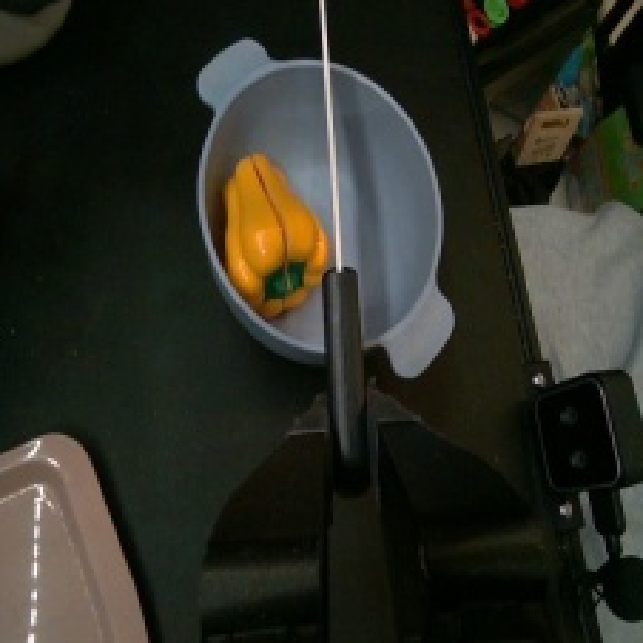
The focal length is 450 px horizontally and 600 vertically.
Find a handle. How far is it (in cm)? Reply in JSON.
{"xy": [229, 69], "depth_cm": 21.2}
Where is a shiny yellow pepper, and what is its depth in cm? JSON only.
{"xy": [277, 248], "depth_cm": 20.0}
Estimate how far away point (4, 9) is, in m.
0.21
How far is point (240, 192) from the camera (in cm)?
21.5
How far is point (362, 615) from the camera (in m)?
0.22
